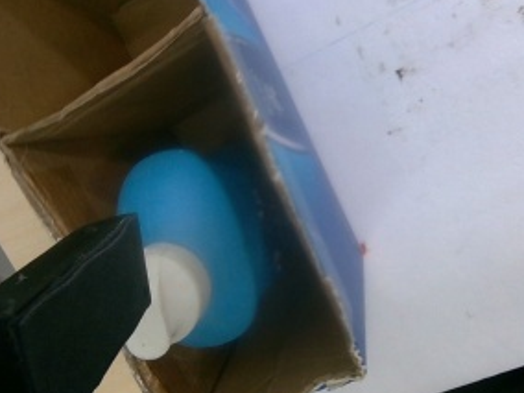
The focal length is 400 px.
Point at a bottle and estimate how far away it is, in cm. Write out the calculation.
Pixel: (192, 194)
Edges: (192, 152), (205, 345)
Apparent size = sqrt((205 - 192)^2 + (345 - 152)^2) = 193 px
Physical size ≈ 7.9 cm
Depth = focal length * physical size / apparent size = 400 * 7.9 / 193 = 16.4 cm
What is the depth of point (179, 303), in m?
0.126
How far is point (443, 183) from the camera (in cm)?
30.3
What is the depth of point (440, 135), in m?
0.295
